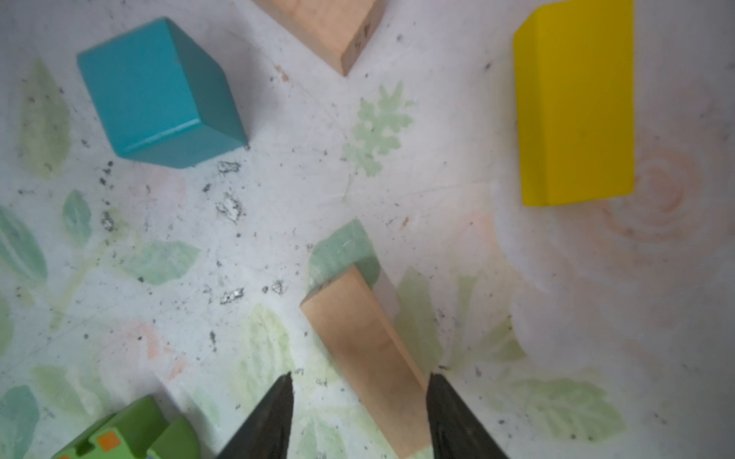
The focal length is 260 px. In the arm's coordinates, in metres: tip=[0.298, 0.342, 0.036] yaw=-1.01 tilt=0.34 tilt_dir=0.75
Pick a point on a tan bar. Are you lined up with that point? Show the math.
Tan bar: at (366, 349)
Going straight down, the gripper lands at: (359, 375)
Gap right in the image ≈ 0.003 m
Gap up in the image ≈ 0.010 m
Image right, in the arm's axes = (cos(yaw), sin(yaw)) = (cos(-1.01), sin(-1.01)) = (0.532, -0.847)
Image up, in the arm's axes = (-sin(yaw), cos(yaw)) = (0.847, 0.532)
Move = gap right × image right + gap up × image up = 0.003 × (0.532, -0.847) + 0.010 × (0.847, 0.532) = (0.010, 0.003) m
Goal = tip + move = (0.298, 0.342) + (0.010, 0.003) = (0.308, 0.345) m
Distance to move = √(0.010² + 0.003²) = 0.010 m
Lined up (within 0.02 m)? 0.010 < 0.02, so yes
